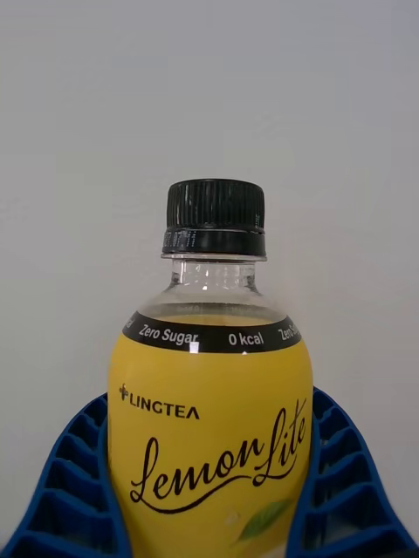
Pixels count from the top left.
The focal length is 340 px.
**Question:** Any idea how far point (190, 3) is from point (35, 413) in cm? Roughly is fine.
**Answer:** 26cm

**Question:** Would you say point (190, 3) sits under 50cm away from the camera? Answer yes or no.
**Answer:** Yes

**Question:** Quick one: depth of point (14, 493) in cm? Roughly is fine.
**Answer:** 19cm

